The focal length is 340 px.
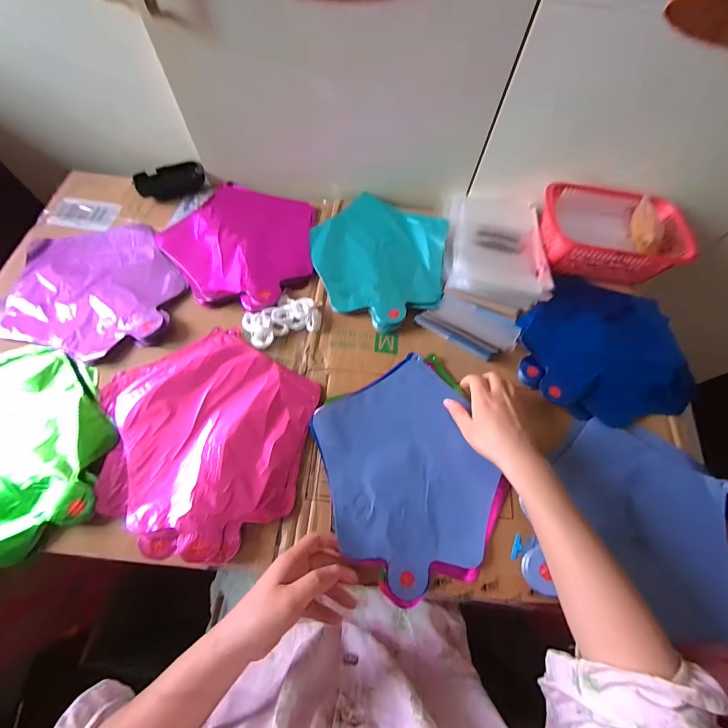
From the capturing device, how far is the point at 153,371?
1.482ft

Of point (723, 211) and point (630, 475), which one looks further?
point (723, 211)

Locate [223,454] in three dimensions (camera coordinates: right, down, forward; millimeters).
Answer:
(-166, 107, 400)

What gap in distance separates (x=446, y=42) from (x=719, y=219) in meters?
0.56

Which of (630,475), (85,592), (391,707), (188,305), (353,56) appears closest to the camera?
(391,707)

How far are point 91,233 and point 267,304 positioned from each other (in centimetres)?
33.9

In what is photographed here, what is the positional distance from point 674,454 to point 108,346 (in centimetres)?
75.0

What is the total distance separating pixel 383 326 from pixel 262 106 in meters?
0.39

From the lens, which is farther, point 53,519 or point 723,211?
point 723,211

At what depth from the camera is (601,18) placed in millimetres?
518

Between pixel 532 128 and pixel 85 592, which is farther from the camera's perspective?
pixel 85 592

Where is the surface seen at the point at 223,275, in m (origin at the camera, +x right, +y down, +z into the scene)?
(-0.212, -0.134, 0.512)

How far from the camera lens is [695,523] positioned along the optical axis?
1.331 feet

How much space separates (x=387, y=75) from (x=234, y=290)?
0.46 metres

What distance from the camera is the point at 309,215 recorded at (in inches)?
23.28

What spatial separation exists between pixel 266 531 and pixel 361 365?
0.23 meters

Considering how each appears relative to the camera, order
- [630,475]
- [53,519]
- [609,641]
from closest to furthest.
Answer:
[609,641] → [53,519] → [630,475]

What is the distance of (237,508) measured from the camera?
37.9 centimetres

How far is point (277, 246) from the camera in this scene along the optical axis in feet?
1.81

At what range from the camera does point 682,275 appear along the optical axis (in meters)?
1.13

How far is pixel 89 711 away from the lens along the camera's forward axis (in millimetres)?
296

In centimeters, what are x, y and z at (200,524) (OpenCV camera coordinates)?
(-17.7, 17.4, 36.8)

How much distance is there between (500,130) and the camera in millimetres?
592
